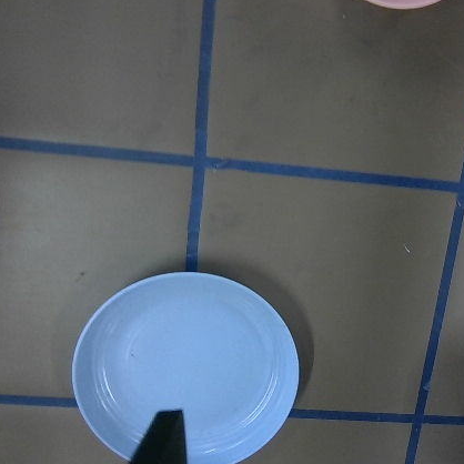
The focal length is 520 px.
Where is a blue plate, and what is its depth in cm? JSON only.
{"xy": [193, 343], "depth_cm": 48.1}
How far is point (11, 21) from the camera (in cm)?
40.7
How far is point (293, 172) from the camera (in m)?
0.46
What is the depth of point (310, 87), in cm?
44.0
